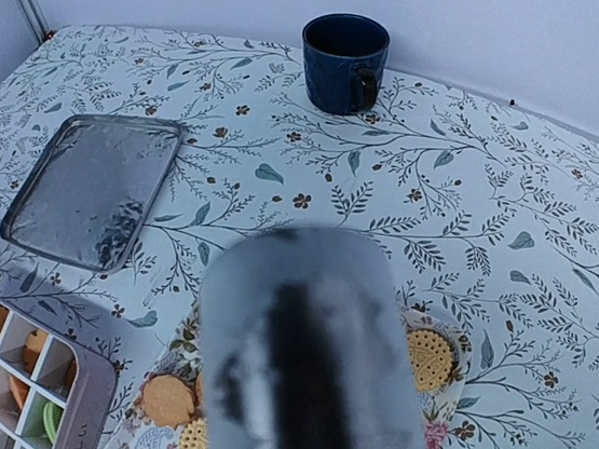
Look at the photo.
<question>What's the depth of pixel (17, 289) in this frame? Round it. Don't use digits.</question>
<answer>twelve inches</answer>
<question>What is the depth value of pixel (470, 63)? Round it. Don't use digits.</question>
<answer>sixteen inches</answer>
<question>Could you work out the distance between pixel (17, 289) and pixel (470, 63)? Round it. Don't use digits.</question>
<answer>twenty-three inches</answer>
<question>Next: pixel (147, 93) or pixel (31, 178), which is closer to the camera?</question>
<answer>pixel (31, 178)</answer>
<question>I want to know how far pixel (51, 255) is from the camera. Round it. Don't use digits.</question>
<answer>twelve inches</answer>
